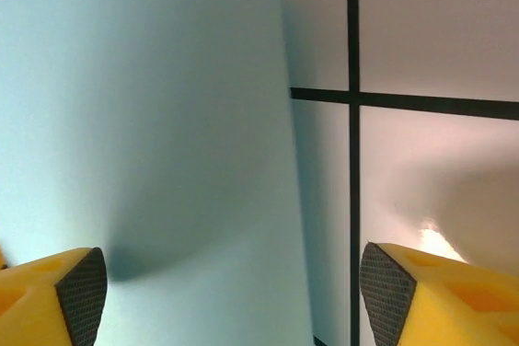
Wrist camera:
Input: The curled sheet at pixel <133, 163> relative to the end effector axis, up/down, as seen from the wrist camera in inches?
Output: 1.1in up
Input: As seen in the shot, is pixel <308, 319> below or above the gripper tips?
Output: below
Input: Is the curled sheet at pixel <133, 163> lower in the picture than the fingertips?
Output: no
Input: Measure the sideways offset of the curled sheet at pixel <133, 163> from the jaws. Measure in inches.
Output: 0.9in left
